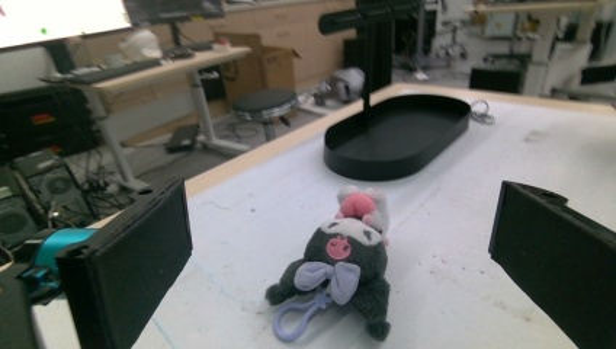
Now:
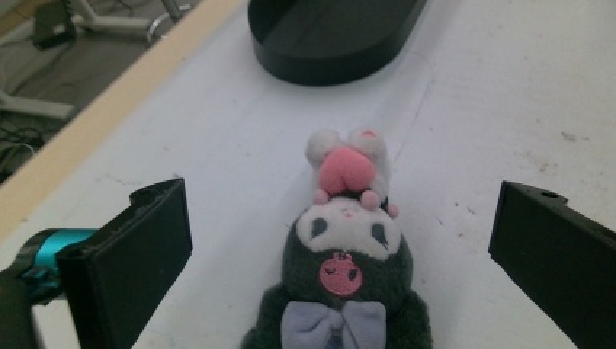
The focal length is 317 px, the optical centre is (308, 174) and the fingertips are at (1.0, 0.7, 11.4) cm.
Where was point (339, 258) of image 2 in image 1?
[340, 238]
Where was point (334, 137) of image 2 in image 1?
[355, 188]
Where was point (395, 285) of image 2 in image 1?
[370, 261]
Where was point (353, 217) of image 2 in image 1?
[354, 223]
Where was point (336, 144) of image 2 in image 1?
[355, 191]
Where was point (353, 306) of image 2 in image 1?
[341, 263]
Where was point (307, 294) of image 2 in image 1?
[317, 257]
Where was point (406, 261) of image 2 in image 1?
[379, 251]
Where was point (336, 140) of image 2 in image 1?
[356, 189]
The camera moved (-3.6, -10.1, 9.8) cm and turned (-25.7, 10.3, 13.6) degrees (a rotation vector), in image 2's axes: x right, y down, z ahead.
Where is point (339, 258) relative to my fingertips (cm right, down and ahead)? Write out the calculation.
Same point in image 1: (340, 238)
Lens distortion: small
With the camera's turn undone = (340, 238) rotated by (25.7, -10.3, -13.6) degrees = (279, 92)
Disparity in y = 92 - 258 = -166 px
Pixels from centre = 92 - 174 = -82 px
Depth = (focal length × move down - pixels from centre × move ahead) / disparity = (317 × (-10.1) - (-82) × 9.8) / (-166) = (-3201.7 - (-803.6)) / (-166) = -2398.1 / (-166) = 14.4 cm
Right of the camera = (x - centre x) × depth / focal length = (339 - 308) × 14.4 / 317 = 1.4 cm
Down from the camera = (y - centre y) × depth / focal length = (258 - 174) × 14.4 / 317 = 3.8 cm
Offset = (right, down, depth) - fingertips = (1.4, 3.8, 14.4) - (1.0, 0.7, 11.4) = (0.4, 3.1, 3.0) cm
Between the fingers? no
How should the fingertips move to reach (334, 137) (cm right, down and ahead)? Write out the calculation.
Same point in image 1: (355, 188)
Lens distortion: small
With the camera's turn undone = (355, 188) rotated by (25.7, -10.3, -13.6) degrees = (283, 34)
Disparity in y = 34 - 137 = -103 px
Pixels from centre = 34 - 174 = -140 px
Depth = (focal length × move down - pixels from centre × move ahead) / disparity = (317 × (-10.1) - (-140) × 9.8) / (-103) = (-3201.7 - (-1372)) / (-103) = -1829.7 / (-103) = 17.8 cm
Right of the camera = (x - centre x) × depth / focal length = (334 - 308) × 17.8 / 317 = 1.5 cm
Down from the camera = (y - centre y) × depth / focal length = (137 - 174) × 17.8 / 317 = -2.1 cm
Offset = (right, down, depth) - fingertips = (1.5, -2.1, 17.8) - (1.0, 0.7, 11.4) = (0.5, -2.8, 6.4) cm
Between the fingers? no
